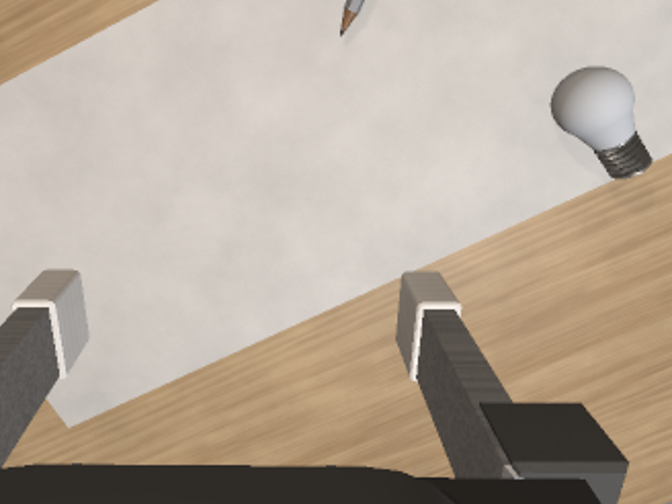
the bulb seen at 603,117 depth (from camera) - 12.0 inches.
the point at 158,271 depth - 13.5 inches.
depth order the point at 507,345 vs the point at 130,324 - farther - The point at 507,345.
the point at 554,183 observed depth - 14.3 inches.
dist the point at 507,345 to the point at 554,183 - 5.2 inches.
